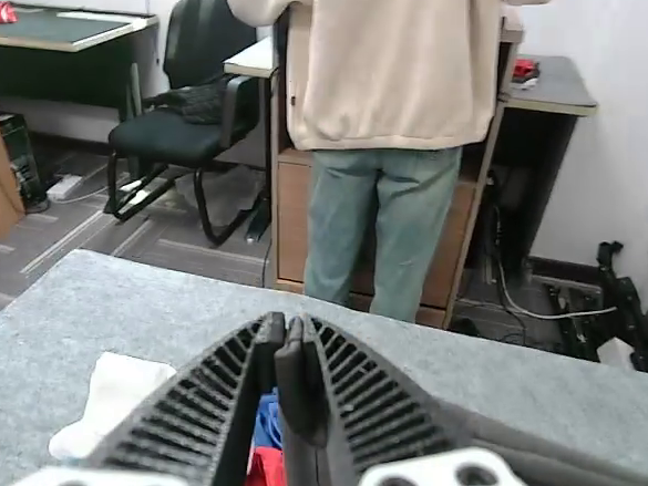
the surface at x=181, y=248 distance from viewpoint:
2.00 meters
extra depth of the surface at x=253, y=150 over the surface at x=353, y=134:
1.33 meters
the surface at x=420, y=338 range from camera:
0.64 meters
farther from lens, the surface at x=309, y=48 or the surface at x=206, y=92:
the surface at x=206, y=92
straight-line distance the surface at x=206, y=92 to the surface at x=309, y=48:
1.08 meters
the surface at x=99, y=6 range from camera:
2.06 meters
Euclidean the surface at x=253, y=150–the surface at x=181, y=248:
0.62 meters
